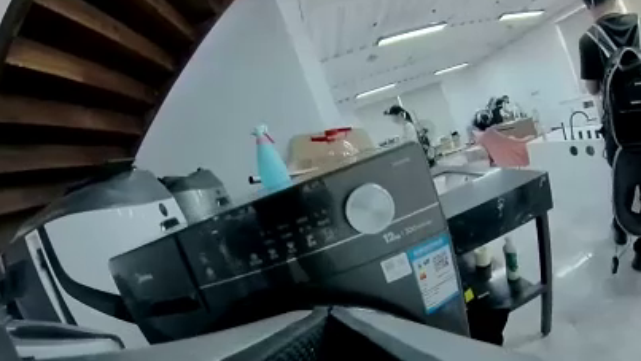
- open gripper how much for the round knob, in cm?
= 6.5
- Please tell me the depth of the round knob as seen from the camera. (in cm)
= 30.5
